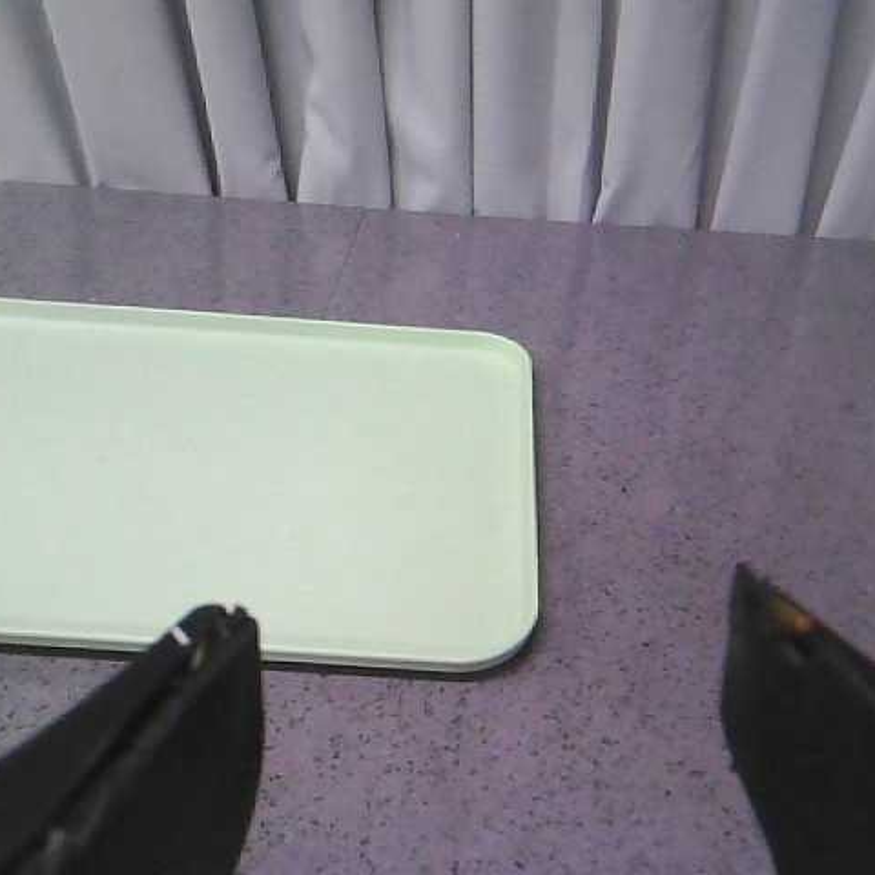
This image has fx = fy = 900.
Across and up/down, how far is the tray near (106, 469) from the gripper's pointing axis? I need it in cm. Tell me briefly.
Go 19 cm left and 11 cm down.
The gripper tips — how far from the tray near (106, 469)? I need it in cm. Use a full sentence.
The Euclidean distance from the gripper fingertips to the tray near (106, 469) is 38 cm.
